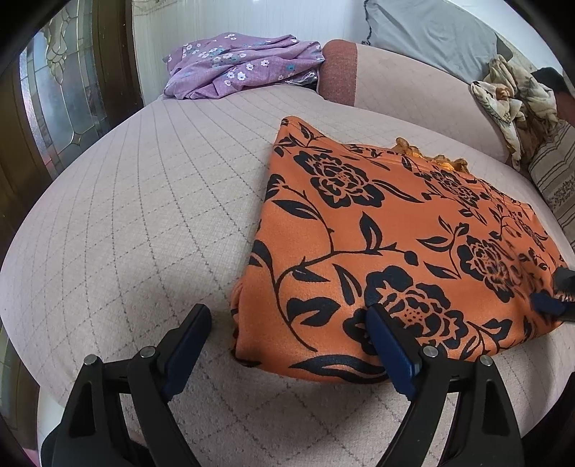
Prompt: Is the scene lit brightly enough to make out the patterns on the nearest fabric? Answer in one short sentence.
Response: Yes, the light is bright enough to show the nearest fabric's pattern clearly.

Prompt: What is the true 3D distance from the crumpled purple floral garment at 240,64 to the pale quilted sofa seat at 143,215?
Response: about 50.9 cm

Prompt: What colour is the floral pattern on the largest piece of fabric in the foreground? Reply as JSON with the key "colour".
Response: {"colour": "black"}

Prompt: Which sits closer to the camera, the pale quilted sofa seat at 143,215 or point 262,232, in this frame?
Response: point 262,232

Prompt: In this picture, how far from the camera is the crumpled purple floral garment at 240,64?
Response: about 42.4 cm

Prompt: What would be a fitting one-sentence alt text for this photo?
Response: A robot gripper reaches towards a piece of patterned fabric lying on a padded surface, with other crumpled cloths behind it.

